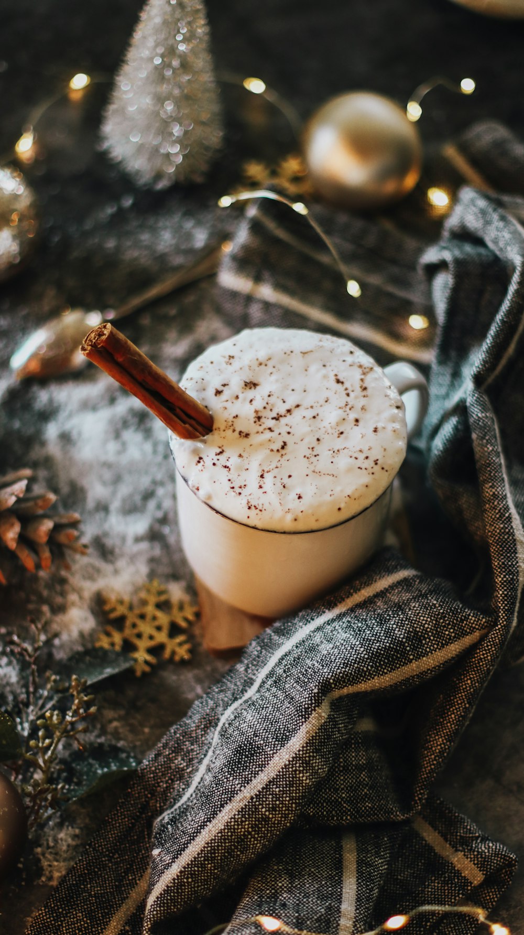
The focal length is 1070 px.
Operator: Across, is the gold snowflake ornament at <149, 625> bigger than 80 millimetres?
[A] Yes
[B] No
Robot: B
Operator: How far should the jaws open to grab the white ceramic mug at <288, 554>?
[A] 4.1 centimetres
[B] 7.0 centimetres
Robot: B
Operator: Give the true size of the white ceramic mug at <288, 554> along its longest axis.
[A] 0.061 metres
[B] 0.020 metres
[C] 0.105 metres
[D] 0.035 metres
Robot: C
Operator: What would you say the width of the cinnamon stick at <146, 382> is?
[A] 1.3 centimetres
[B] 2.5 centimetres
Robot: A
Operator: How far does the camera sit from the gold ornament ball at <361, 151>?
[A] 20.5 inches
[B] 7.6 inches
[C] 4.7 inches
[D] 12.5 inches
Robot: A
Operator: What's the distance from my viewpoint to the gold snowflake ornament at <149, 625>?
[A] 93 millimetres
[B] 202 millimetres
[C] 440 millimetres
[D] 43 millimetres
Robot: C
